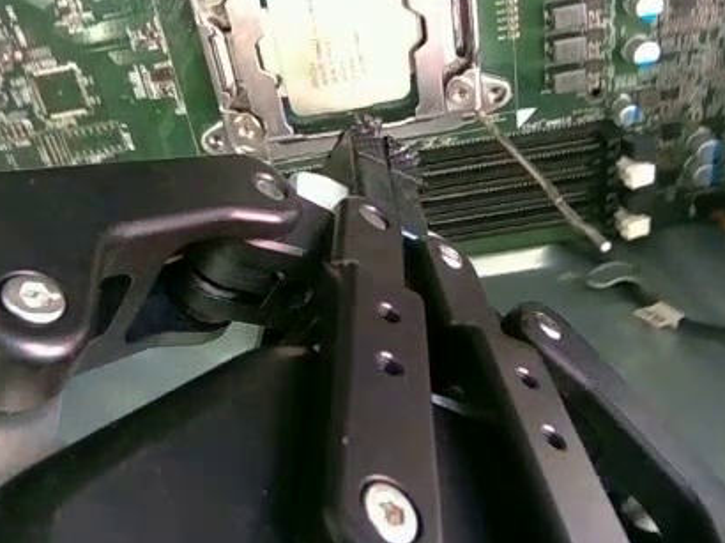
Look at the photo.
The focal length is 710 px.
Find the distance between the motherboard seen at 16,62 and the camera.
211mm.
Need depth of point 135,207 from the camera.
90mm.
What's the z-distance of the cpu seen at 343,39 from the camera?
205mm.
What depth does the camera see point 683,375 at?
211mm.
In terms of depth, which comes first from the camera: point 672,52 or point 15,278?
Point 15,278.
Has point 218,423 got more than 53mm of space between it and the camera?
Yep.
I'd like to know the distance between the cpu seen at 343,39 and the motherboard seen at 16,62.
104mm.
